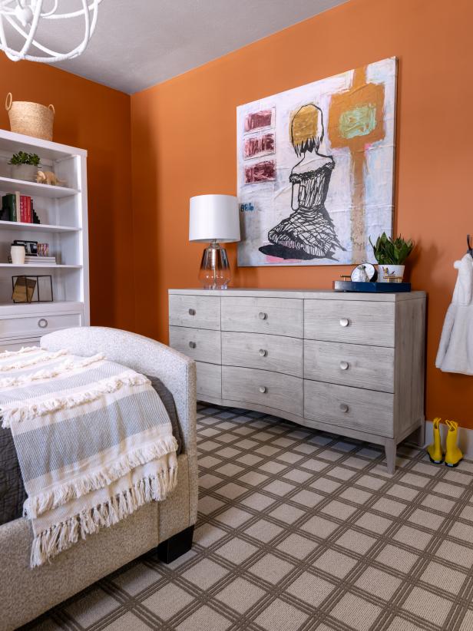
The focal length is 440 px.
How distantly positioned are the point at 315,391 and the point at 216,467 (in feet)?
2.23

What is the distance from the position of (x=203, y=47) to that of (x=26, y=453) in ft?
10.5

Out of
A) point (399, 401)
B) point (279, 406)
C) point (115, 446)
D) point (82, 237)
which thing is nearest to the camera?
point (115, 446)

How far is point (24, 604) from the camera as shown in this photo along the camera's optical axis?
1.13 meters

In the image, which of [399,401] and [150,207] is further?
[150,207]

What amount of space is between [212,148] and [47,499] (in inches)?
120

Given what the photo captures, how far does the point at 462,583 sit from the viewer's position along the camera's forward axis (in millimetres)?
1440

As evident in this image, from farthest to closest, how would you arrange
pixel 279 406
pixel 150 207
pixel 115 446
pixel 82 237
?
pixel 150 207, pixel 82 237, pixel 279 406, pixel 115 446

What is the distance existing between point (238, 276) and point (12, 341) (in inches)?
65.5

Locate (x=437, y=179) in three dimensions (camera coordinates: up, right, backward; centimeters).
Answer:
(76, 112, -248)

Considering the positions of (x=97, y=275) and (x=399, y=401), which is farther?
(x=97, y=275)

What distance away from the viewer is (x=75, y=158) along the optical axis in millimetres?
3387

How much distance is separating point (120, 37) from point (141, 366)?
2.68 meters

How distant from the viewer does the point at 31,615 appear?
1.16m

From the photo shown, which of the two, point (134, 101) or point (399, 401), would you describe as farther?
point (134, 101)

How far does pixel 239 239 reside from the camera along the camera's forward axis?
328 cm

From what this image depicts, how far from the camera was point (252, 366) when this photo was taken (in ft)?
9.18

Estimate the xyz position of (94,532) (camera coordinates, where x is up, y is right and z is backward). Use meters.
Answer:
(-0.60, -0.40, -1.24)

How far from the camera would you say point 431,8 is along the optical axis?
243cm

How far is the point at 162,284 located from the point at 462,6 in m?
2.86

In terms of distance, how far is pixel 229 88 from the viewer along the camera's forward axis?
3420 mm

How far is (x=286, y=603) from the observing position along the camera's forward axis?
1351mm

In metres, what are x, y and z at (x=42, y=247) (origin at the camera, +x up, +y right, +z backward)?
(0.52, -1.47, -3.38)
